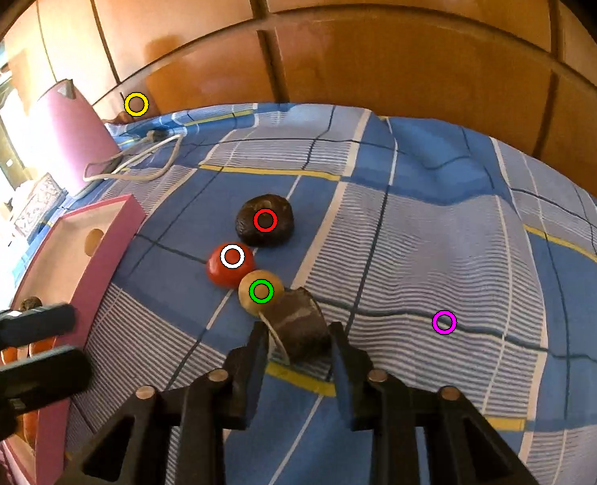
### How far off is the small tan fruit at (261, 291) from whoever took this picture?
From the viewpoint of this photo, the small tan fruit at (261, 291) is 12.6 cm away.

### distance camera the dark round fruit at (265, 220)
From where the picture was taken, the dark round fruit at (265, 220) is about 16.3 cm away.

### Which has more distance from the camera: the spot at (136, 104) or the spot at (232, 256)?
Of the spot at (232, 256) and the spot at (136, 104), the one with the larger depth is the spot at (136, 104).

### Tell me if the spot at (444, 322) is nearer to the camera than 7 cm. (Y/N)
N

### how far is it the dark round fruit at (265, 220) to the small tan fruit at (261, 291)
The estimated distance from the small tan fruit at (261, 291) to the dark round fruit at (265, 220) is 5.4 cm.

